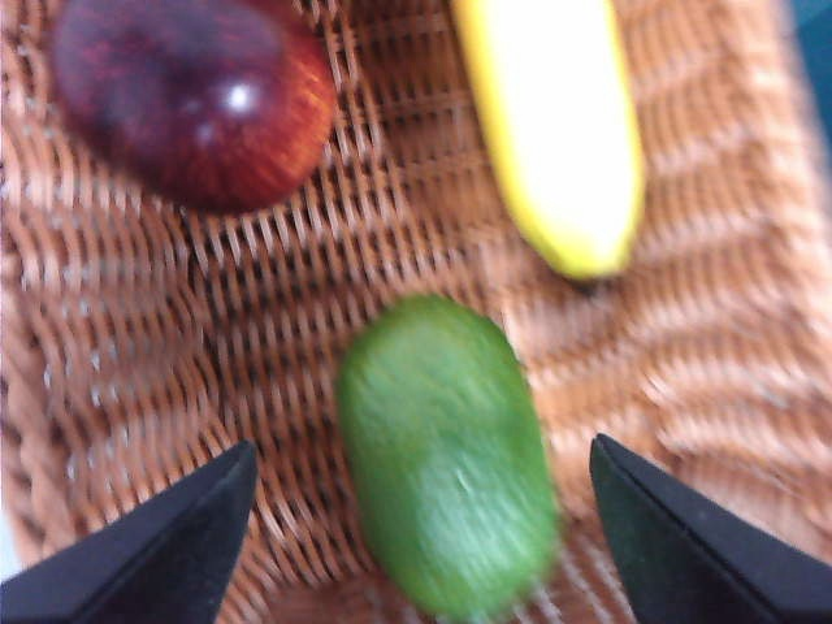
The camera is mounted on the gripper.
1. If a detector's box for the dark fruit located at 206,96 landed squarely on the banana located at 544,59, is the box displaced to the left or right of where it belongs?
Right
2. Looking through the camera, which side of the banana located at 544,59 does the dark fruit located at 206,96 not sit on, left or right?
Right
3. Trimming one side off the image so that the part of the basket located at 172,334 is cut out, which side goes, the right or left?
Left
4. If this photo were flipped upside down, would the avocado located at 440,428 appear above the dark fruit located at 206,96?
Yes
